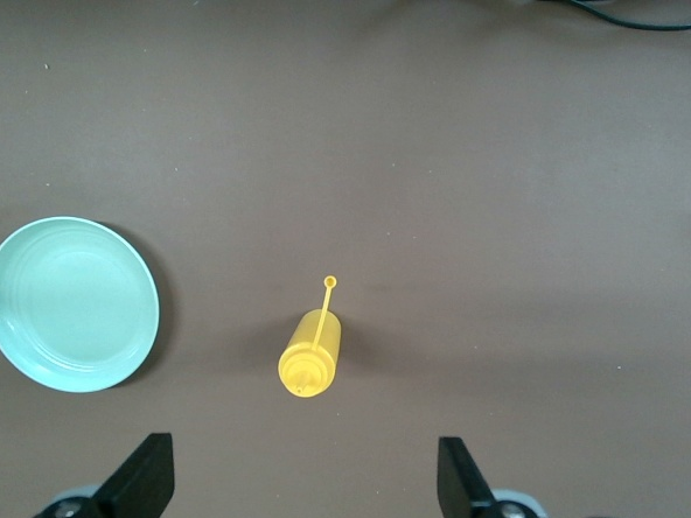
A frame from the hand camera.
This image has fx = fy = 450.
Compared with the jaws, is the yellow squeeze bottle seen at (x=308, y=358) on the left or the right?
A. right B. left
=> B. left
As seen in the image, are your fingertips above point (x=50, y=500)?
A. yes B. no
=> A. yes
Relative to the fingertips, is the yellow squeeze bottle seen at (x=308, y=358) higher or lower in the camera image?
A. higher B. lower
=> A. higher
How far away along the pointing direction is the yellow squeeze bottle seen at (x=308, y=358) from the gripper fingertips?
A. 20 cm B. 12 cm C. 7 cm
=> A. 20 cm
